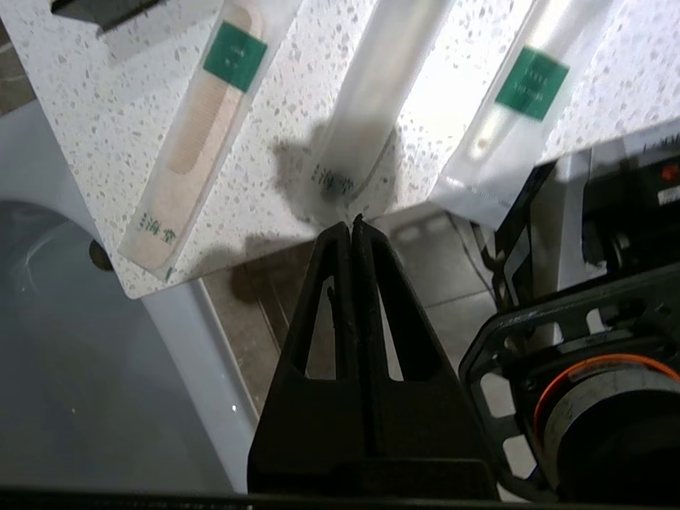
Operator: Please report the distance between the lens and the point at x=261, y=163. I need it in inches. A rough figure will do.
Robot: ~10 in
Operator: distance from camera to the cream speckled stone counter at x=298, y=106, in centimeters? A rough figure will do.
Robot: ~26 cm
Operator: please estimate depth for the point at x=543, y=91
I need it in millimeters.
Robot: ~233 mm
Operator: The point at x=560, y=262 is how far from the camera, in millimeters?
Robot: ~854 mm
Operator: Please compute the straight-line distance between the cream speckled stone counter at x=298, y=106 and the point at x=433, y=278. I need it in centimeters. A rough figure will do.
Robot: ~95 cm
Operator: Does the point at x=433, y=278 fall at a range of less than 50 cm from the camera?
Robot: no
